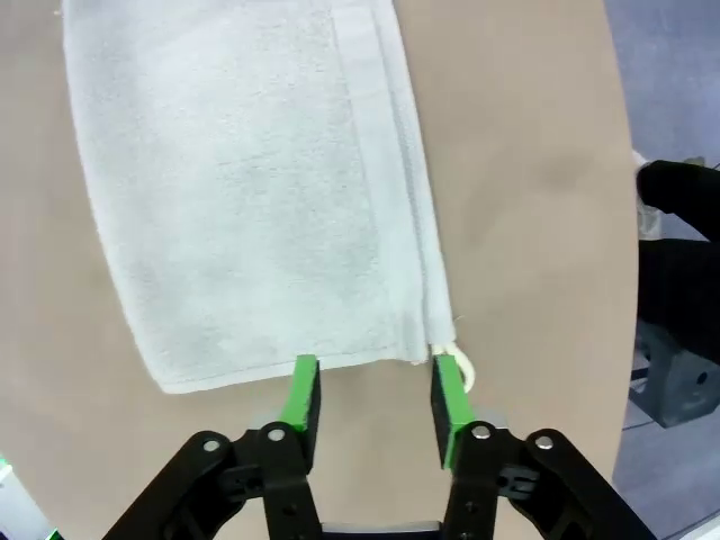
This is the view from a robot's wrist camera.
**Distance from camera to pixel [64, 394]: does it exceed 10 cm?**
yes

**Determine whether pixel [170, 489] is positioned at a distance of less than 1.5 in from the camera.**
no

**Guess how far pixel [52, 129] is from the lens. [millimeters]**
185 mm

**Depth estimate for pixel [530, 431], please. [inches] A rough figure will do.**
9 in

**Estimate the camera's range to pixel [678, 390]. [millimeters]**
748 mm

